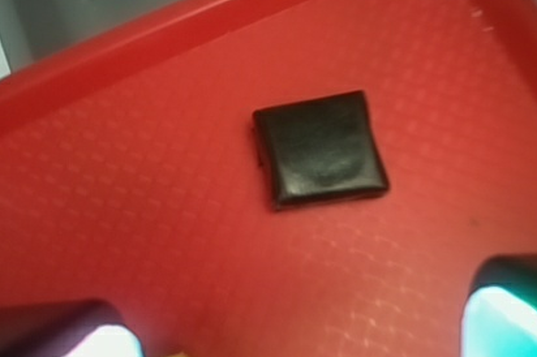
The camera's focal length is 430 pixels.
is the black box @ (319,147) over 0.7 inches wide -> Yes.
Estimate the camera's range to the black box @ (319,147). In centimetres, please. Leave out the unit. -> 16.6
